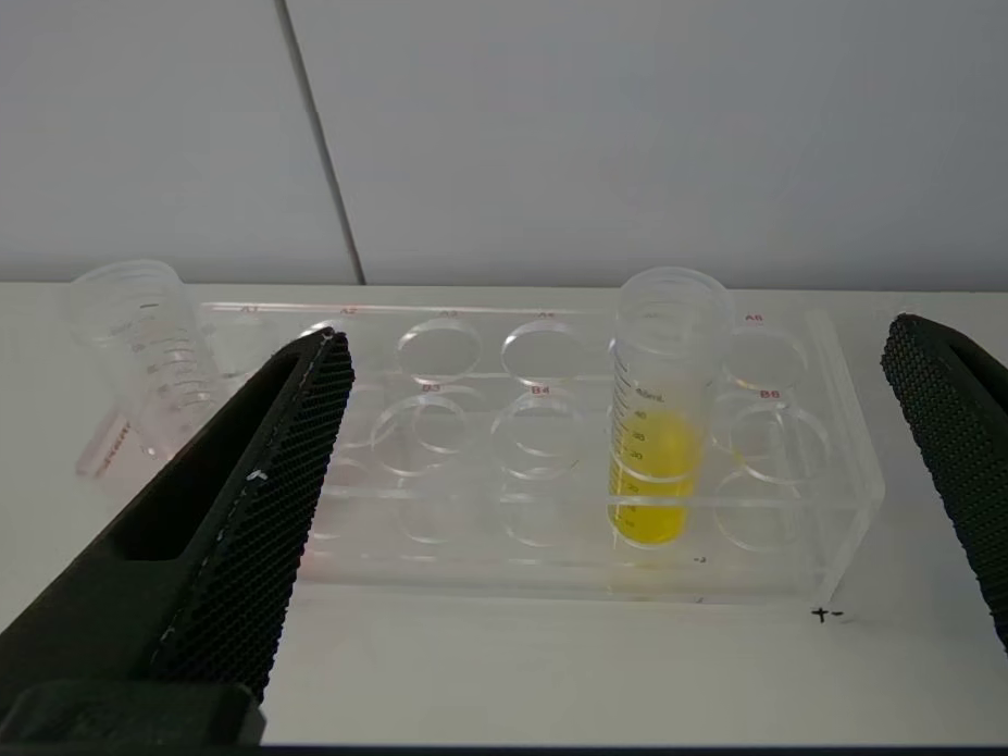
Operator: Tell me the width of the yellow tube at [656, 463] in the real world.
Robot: 3 centimeters
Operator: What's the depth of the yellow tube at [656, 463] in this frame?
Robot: 20 centimeters
